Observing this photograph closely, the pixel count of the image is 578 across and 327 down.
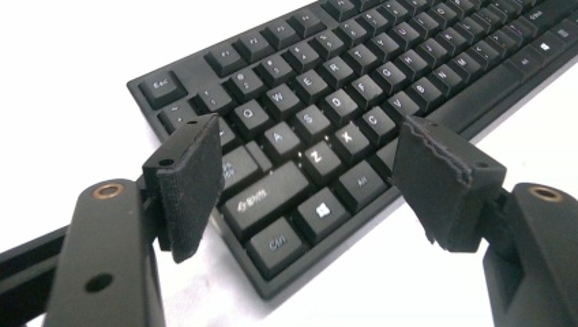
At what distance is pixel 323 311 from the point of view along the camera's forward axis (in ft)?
0.411

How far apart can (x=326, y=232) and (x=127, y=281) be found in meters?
0.087

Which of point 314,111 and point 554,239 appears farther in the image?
point 314,111

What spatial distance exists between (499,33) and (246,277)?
0.213 m

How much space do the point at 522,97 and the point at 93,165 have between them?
0.241m

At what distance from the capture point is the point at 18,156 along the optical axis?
14.5cm

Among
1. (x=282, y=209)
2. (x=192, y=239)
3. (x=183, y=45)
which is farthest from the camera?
(x=183, y=45)

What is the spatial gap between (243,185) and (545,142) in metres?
0.184

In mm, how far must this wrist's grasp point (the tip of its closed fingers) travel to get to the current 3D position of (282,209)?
33

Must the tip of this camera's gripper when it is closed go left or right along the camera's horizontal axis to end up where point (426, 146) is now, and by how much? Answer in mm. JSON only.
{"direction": "right", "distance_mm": 35}

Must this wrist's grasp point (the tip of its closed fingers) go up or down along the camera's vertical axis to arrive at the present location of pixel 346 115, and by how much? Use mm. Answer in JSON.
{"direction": "up", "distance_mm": 20}

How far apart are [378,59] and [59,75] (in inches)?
7.26

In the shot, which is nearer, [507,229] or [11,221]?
[507,229]

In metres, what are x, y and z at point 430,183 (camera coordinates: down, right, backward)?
(0.006, 0.040, -0.084)

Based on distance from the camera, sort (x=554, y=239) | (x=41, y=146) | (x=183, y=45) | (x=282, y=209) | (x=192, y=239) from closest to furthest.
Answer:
(x=554, y=239) < (x=192, y=239) < (x=282, y=209) < (x=41, y=146) < (x=183, y=45)

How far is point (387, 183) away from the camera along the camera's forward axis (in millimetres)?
140

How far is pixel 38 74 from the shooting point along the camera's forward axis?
0.549 ft

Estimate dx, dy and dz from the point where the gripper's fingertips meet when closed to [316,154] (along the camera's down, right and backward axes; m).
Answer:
(0.000, 0.008, -0.031)

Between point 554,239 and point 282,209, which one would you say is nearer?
point 554,239

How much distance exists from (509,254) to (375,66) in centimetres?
13.2

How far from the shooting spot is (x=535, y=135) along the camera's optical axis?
180mm

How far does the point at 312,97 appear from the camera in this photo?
0.154m

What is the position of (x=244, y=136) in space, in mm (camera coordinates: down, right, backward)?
(-13, -22, -144)

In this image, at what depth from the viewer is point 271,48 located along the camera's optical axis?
169 mm

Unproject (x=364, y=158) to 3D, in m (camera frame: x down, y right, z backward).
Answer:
(-0.002, 0.037, -0.146)

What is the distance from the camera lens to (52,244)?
6.6 cm

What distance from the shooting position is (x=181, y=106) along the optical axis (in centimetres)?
14.4
